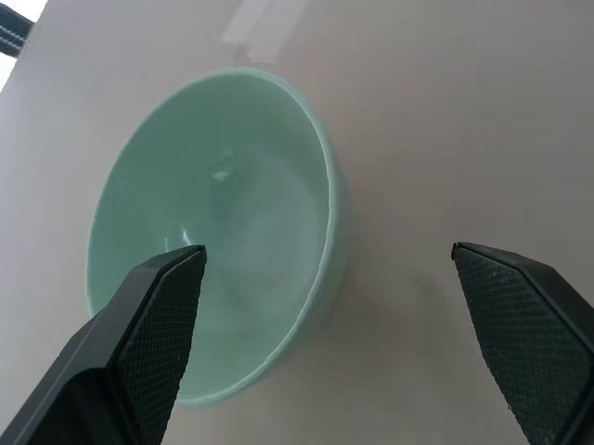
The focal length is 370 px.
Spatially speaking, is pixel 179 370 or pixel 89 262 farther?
pixel 89 262

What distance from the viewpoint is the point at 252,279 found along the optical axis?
0.598 ft

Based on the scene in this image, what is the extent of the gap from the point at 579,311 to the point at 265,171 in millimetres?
145

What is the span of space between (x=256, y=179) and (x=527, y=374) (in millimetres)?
145

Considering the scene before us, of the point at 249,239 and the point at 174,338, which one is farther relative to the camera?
the point at 249,239

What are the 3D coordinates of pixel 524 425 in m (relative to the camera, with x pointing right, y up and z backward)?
(0.046, -0.040, -0.073)

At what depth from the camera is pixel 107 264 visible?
17.2 centimetres

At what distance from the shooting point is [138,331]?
0.204 ft

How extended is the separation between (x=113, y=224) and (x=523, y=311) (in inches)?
6.89

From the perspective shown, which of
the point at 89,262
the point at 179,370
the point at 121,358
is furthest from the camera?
the point at 89,262

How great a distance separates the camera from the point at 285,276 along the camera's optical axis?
0.171 m

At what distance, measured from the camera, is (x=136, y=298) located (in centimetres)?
6.8

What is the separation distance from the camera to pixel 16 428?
0.050 metres

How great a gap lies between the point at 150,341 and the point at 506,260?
7.4cm

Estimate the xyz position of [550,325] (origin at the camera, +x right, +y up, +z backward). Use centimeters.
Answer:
(4.5, -1.8, -6.5)

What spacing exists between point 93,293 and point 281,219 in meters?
0.091

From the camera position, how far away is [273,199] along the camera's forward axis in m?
0.186

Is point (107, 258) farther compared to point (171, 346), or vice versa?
point (107, 258)

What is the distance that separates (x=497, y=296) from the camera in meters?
0.082

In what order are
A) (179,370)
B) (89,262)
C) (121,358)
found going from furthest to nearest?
(89,262) → (179,370) → (121,358)

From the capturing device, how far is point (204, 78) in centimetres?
15.2

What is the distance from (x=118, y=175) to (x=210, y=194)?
4.5cm

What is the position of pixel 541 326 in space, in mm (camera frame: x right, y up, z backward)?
(45, -19, -67)
